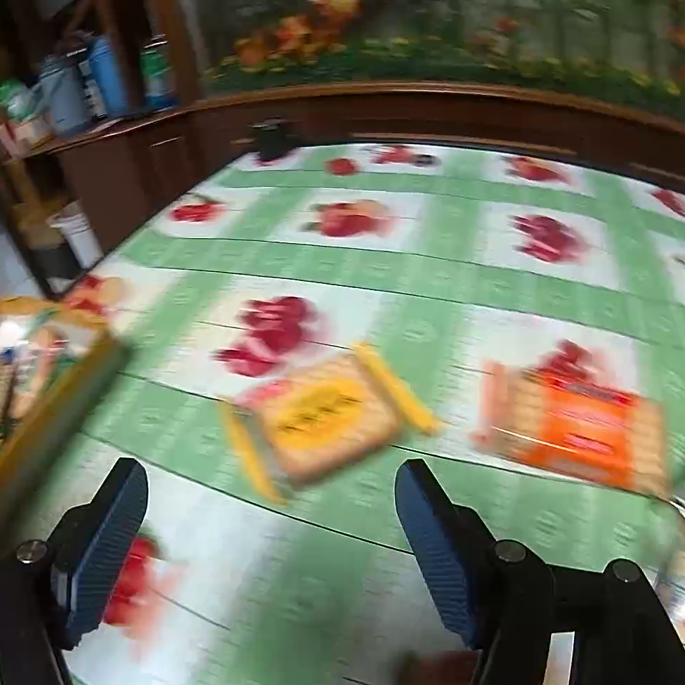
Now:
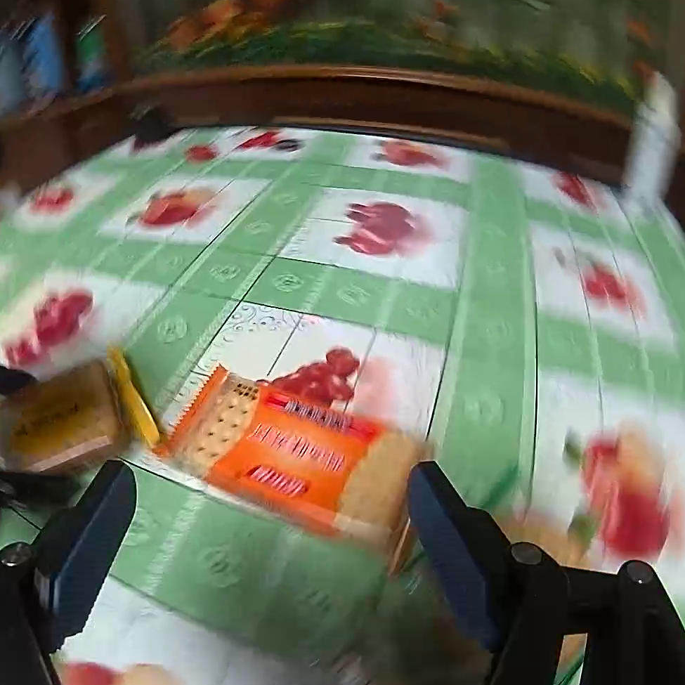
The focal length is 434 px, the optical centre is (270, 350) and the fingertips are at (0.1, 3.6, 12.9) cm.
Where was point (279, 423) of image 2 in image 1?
[569, 401]
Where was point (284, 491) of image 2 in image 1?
[597, 451]
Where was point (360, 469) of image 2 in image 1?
[634, 430]
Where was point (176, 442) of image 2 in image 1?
[492, 426]
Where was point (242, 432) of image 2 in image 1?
[543, 410]
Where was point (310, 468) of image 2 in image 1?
[606, 432]
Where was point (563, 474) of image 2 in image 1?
out of view
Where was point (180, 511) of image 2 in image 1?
[496, 489]
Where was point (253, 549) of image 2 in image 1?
[566, 507]
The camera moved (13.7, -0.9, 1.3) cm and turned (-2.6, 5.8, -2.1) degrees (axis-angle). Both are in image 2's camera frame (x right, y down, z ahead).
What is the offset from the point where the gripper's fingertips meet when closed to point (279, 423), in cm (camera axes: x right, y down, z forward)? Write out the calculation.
Same point in image 1: (569, 401)
Lens distortion: too large to triangulate
Estimated depth ≈ 19.9 cm
Right of the camera = (x - centre x) × depth / focal length = (279 - 270) × 19.9 / 434 = 0.4 cm
Down from the camera = (y - centre y) × depth / focal length = (423 - 350) × 19.9 / 434 = 3.3 cm
Offset = (right, down, depth) - fingertips = (0.4, 3.3, 19.9) - (0.1, 3.6, 12.9) = (0.3, -0.3, 7.0) cm
Would the fingertips close on that exact spot? no
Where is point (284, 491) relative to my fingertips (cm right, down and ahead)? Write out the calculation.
Same point in image 1: (597, 451)
Lens distortion: too large to triangulate
Estimated depth ≈ 17.3 cm
Right of the camera ≈ 0.5 cm
Down from the camera ≈ 5.8 cm
Offset = (right, down, depth) - fingertips = (0.5, 5.8, 17.3) - (0.1, 3.6, 12.9) = (0.4, 2.2, 4.4) cm
Would the fingertips close on that exact spot? no
